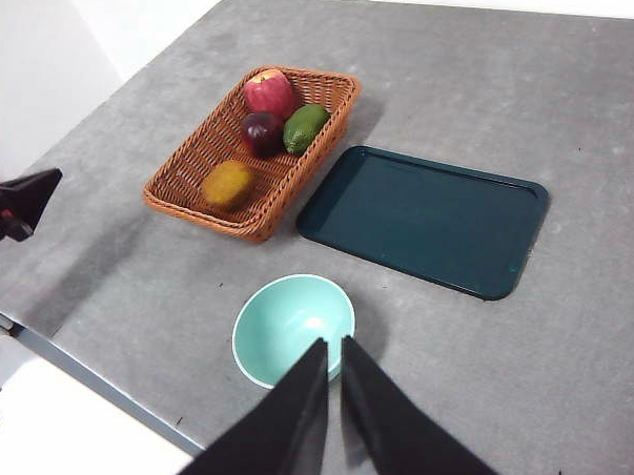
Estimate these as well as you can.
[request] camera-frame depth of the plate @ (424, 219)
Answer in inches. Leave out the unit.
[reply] 21.7
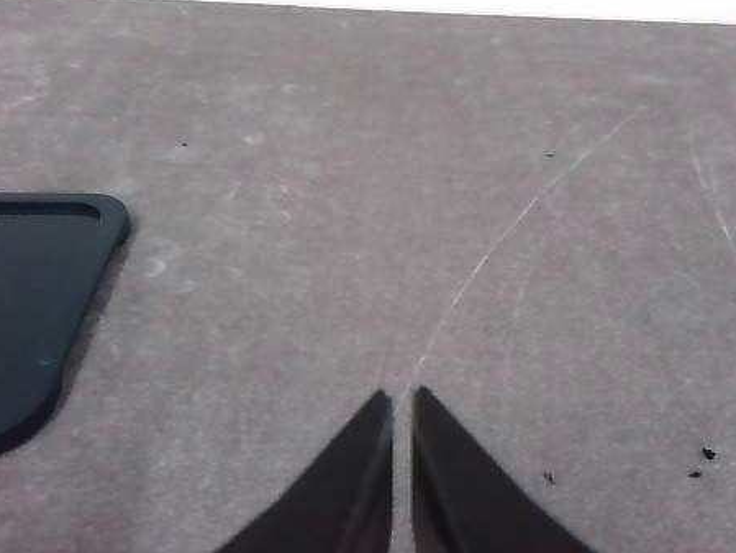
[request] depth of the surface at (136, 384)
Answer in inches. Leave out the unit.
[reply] 11.3
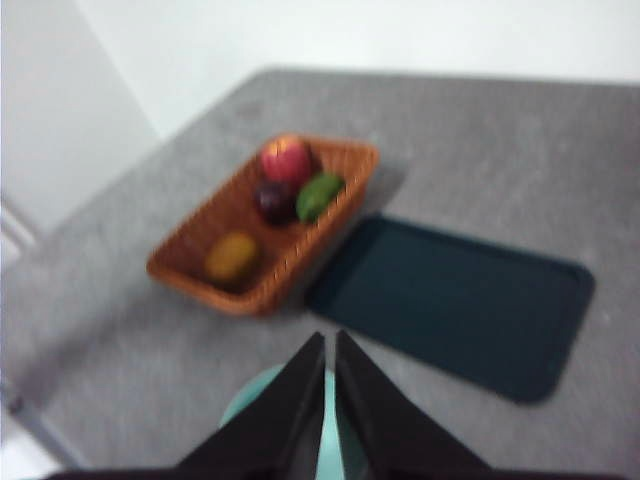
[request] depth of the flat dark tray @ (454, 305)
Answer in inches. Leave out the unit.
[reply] 18.1
